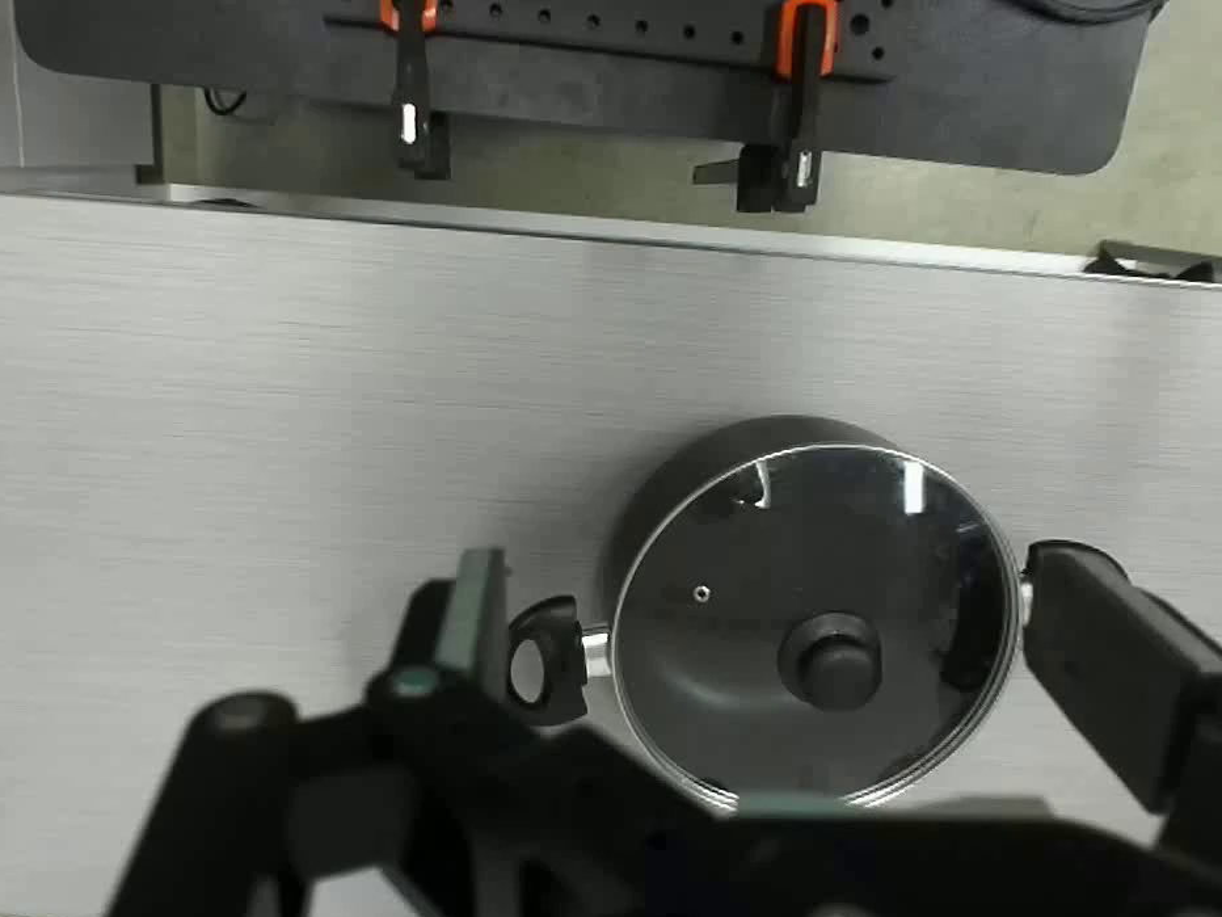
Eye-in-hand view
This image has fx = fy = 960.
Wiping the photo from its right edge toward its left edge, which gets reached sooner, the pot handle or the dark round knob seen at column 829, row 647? the dark round knob
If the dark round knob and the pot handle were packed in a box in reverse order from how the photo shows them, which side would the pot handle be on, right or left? right
